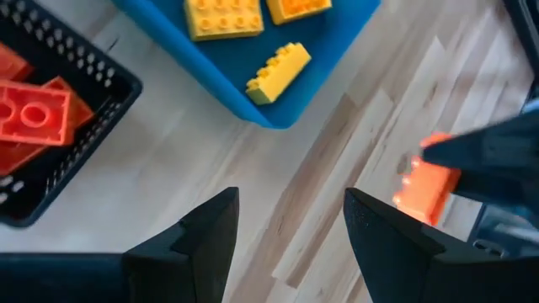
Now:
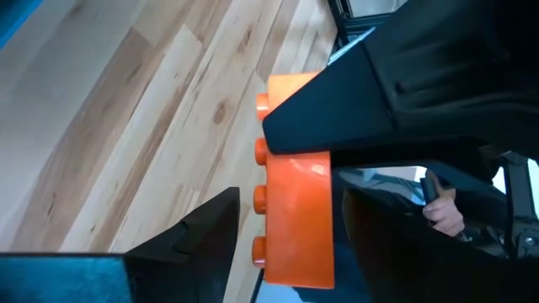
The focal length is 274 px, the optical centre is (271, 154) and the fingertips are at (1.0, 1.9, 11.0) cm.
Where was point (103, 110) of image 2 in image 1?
[319, 156]
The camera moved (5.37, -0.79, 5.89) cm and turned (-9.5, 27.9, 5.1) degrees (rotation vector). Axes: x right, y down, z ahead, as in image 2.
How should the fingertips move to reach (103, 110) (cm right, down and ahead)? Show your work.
In image 1: (319, 156)
Lens distortion: small
With the camera's turn undone = (319, 156) rotated by (9.5, -27.9, -5.1) degrees = (180, 110)
Parallax in x = 180 − 103 = 77 px
Pixels from centre = 180 − 271 = -91 px
Depth = (focal length × move right − pixels from centre × move ahead) ÷ parallax = (274 × 5.37 − (-91) × 5.89) ÷ 77 = (1471.38 − (-535.99)) ÷ 77 = 2007.37 ÷ 77 = 26.1 cm
Right of the camera ≈ -16.2 cm
Down from the camera ≈ -4.2 cm
Offset = (right, down, depth) − fingertips = (-16.2, -4.2, 26.1) − (1.0, 1.9, 11.0) = (-17.2, -6.1, 15.1) cm
Would closing now pinch that exact spot? no
